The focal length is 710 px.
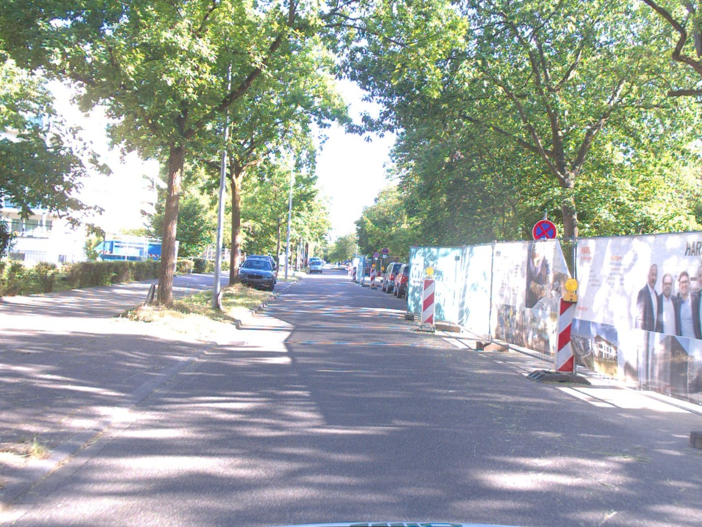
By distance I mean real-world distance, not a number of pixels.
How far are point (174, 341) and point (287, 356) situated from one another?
229cm

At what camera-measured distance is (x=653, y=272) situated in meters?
8.00

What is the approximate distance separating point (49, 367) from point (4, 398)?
1.87m

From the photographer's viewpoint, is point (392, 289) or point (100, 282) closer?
point (100, 282)

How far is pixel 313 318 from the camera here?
63.8ft

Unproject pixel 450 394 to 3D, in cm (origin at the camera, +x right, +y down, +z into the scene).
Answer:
(119, 149, 846)

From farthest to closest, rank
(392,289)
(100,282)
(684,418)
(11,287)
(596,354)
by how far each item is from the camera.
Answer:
(392,289)
(100,282)
(11,287)
(596,354)
(684,418)

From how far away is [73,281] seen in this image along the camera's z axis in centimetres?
2473

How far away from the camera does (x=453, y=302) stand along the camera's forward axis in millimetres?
17524

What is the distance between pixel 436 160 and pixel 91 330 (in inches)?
815

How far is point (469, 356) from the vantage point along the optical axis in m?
12.2

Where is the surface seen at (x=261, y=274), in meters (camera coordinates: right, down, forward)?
(-4.22, 0.48, 33.61)

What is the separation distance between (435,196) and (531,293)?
2296 centimetres

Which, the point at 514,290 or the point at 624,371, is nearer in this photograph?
the point at 624,371

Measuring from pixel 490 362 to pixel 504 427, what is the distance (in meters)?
4.97

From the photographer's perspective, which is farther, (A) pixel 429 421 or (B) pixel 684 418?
(B) pixel 684 418

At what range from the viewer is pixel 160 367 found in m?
9.85

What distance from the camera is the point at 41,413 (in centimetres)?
669

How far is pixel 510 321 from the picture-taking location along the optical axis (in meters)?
12.7

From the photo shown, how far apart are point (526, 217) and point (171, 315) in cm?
1526

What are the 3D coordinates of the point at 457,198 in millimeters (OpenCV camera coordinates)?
(5172, -2977, 34120)

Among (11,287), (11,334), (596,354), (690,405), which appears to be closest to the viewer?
(690,405)

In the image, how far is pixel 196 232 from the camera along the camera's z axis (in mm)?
51135
